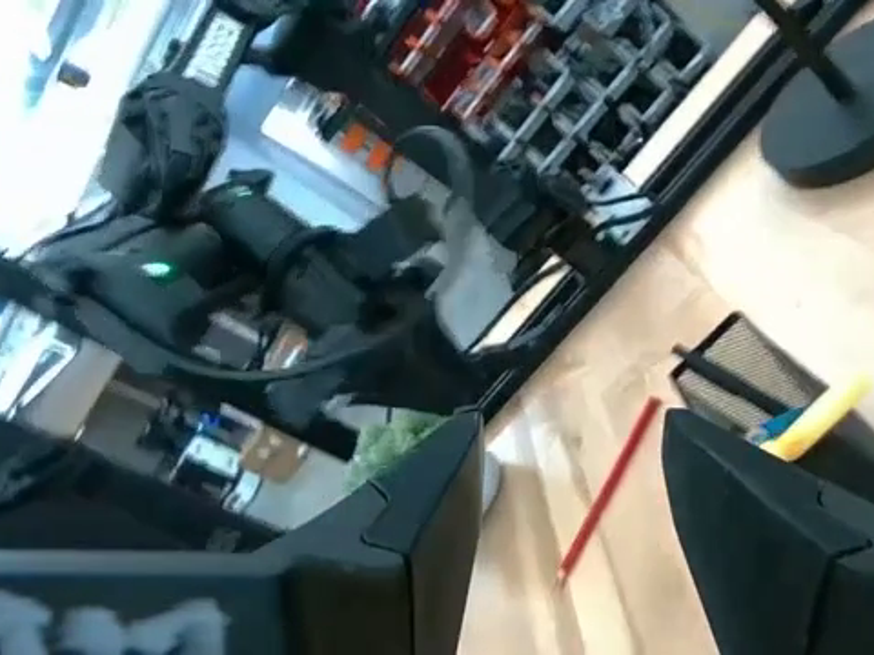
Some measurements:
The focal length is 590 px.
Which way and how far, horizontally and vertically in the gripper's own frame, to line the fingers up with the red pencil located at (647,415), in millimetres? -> It's 100 millimetres to the right and 183 millimetres down in the gripper's frame.
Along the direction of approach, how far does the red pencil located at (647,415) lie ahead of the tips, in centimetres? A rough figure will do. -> Around 34 centimetres to go.
